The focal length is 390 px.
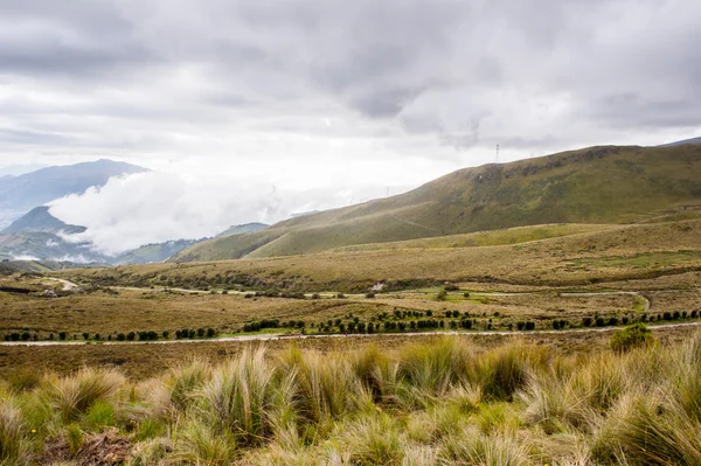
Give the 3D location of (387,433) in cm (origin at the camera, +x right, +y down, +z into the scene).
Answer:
(38, 209, 407)

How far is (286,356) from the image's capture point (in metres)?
6.21

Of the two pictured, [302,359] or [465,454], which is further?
[302,359]

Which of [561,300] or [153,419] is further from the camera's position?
[561,300]

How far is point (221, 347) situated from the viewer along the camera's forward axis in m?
26.7

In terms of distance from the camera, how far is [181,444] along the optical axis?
4.38 meters

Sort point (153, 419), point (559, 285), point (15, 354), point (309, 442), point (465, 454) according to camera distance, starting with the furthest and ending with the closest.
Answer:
1. point (559, 285)
2. point (15, 354)
3. point (153, 419)
4. point (309, 442)
5. point (465, 454)

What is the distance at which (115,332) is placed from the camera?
134 feet

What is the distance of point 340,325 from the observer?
38.7 meters

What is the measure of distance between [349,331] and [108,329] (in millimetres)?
27350

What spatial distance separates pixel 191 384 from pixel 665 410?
612 centimetres

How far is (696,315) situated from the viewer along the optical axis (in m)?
31.2

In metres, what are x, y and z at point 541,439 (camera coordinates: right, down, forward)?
(1.91, 2.07, 3.92)

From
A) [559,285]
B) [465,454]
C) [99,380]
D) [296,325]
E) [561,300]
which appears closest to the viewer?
[465,454]

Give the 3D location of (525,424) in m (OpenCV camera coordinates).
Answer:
(2.09, 2.29, 4.67)

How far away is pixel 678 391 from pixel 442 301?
4818 centimetres

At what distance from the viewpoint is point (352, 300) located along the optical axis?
54188mm

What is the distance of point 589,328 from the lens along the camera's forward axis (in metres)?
30.5

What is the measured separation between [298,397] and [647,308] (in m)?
44.3

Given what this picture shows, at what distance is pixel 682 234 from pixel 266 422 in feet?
323

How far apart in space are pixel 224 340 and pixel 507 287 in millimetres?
44751

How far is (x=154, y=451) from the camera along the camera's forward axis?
4.43 metres

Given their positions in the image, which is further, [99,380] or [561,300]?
[561,300]
